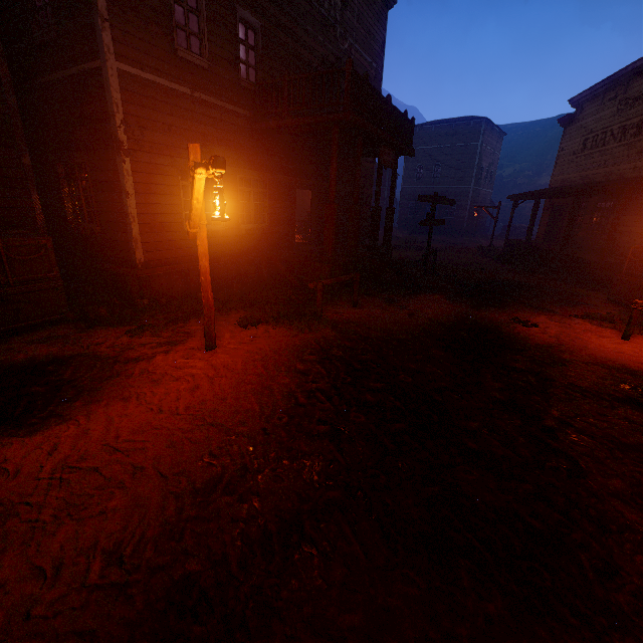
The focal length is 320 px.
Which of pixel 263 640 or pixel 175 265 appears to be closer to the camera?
pixel 263 640

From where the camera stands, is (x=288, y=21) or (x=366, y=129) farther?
(x=288, y=21)

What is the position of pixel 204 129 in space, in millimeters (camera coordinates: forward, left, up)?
(8203, 2986, 4909)

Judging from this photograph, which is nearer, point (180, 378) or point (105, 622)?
point (105, 622)

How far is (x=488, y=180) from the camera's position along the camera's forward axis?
36.8m

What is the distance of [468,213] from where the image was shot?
34219 millimetres

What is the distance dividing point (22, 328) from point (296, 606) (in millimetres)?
7434

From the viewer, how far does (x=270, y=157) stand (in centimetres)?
1052

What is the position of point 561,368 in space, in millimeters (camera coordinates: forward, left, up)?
(5852, -4361, -850)

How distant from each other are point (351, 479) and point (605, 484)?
2.64 metres

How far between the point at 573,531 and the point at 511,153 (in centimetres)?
7742

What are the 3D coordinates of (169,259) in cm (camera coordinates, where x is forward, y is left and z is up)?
(809, 383, 156)

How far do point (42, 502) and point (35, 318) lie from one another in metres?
5.34

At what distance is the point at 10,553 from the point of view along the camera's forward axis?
2.46m

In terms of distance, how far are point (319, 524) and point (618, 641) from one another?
2.09 meters

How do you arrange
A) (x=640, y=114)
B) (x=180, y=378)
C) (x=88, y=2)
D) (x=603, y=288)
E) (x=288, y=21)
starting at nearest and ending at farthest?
(x=180, y=378), (x=88, y=2), (x=288, y=21), (x=603, y=288), (x=640, y=114)

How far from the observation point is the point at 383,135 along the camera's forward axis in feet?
32.5

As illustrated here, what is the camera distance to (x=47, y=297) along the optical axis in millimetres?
6727

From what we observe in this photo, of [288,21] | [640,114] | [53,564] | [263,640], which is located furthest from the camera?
[640,114]

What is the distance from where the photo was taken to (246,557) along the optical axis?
98.6 inches

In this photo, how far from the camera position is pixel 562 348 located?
672cm

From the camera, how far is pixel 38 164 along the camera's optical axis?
27.6 feet

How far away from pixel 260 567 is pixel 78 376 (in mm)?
4213
